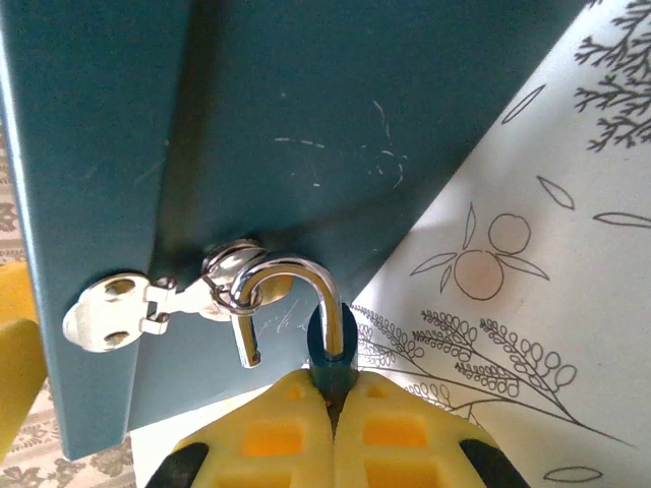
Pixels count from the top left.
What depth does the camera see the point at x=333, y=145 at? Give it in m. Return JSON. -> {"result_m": 0.063}
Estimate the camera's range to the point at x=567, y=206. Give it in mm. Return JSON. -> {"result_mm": 66}
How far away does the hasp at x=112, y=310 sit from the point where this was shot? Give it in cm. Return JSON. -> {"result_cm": 6.6}
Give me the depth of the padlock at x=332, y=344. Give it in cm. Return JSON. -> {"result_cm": 8.2}
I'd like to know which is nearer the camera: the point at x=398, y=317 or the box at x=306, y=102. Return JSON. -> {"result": "box at x=306, y=102"}
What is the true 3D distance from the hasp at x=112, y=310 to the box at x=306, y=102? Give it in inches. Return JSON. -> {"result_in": 1.8}
